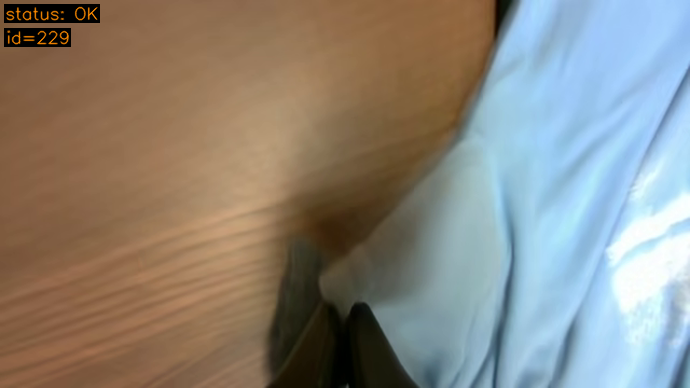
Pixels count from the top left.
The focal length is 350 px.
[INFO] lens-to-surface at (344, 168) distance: 20.2 centimeters.
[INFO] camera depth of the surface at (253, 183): 19.6 centimeters.
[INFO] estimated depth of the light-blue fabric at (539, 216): 21.6 centimeters.
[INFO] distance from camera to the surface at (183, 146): 19.2 centimeters.
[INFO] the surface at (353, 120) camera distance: 20.1 centimeters.
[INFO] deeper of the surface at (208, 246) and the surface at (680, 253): The surface at (680, 253).
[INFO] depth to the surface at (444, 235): 20.9 centimeters.
